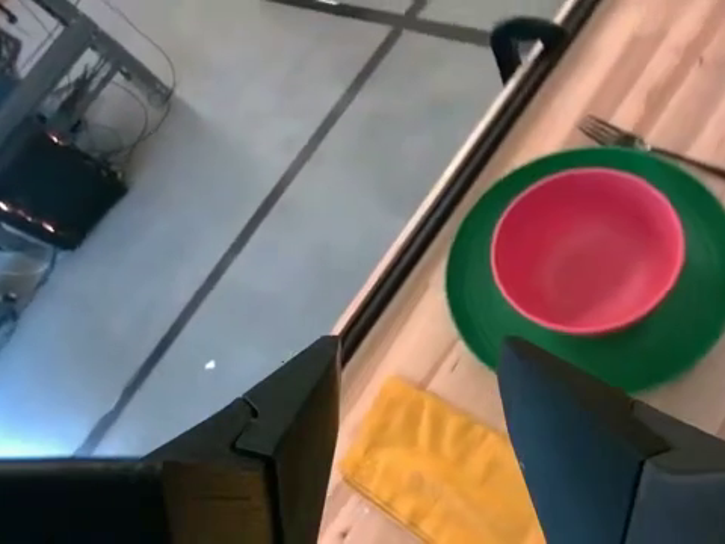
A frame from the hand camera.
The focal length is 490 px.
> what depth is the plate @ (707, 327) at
0.37 m
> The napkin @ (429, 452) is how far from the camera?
0.44 m
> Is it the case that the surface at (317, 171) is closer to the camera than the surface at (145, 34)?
yes
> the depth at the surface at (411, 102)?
1.98 m
